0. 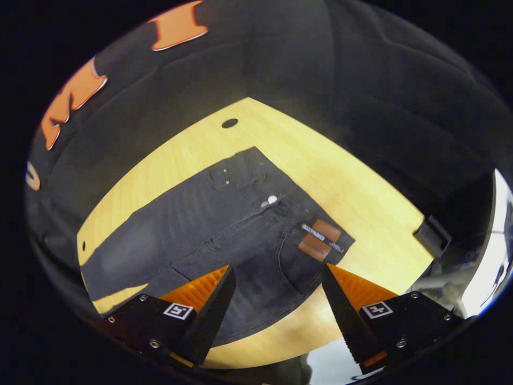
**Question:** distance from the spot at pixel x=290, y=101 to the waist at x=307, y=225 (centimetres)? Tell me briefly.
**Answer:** Looks like 60.1 centimetres.

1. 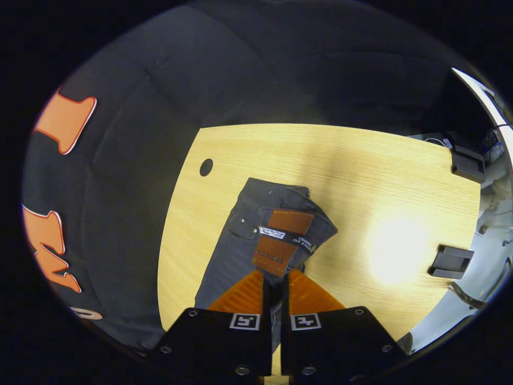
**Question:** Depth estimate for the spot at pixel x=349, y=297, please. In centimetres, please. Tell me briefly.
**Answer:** Depth: 19.5 centimetres.

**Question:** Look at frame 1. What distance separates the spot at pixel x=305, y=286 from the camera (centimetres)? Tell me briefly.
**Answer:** 9.5 centimetres, roughly.

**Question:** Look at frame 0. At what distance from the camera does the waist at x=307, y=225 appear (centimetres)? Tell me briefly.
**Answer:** That's 26.9 centimetres.

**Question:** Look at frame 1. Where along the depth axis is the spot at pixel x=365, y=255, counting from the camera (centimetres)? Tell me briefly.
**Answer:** Somewhere near 20.5 centimetres.

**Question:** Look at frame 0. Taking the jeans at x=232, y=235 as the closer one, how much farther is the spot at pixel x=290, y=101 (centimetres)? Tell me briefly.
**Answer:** Depth difference is 32.9 centimetres.

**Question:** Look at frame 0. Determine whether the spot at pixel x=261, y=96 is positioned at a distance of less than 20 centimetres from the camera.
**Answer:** no

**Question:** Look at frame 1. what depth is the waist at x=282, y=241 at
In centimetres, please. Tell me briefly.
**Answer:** 12.0 centimetres or so.

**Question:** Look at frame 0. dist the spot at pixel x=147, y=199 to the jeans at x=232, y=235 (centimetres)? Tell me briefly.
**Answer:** About 30.4 centimetres.

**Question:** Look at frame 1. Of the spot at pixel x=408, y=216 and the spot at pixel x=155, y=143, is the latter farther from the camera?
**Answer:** yes

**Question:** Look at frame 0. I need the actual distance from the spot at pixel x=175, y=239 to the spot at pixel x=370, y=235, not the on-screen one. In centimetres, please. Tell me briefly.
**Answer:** It's about 36.5 centimetres.

